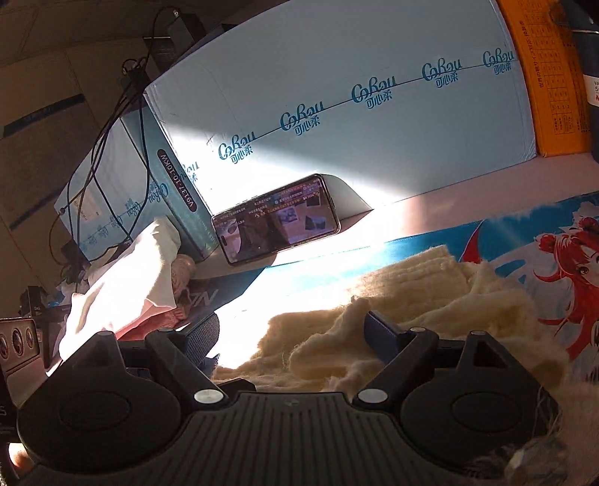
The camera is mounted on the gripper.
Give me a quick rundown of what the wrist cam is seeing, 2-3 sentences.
Two black gripper fingers are in the foreground, with a rumpled cream cloth just beyond them on a mat with red-haired anime-style artwork. Behind that, a phone with its screen on leans against light blue printed boxes, with an orange item to their right. On the left there are loose black cables and a pale pink and white cloth bundle.
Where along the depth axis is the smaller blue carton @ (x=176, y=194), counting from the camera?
Around 40.8 cm.
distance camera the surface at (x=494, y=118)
Around 24.1 cm.
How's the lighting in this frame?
It's uneven, with bright sunlight on parts of the cloth and boxes and deep shadow around the gripper and left side.
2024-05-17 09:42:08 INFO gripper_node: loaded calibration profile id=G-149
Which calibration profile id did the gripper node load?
Profile G-149
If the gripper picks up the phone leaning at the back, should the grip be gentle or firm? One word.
Gentle
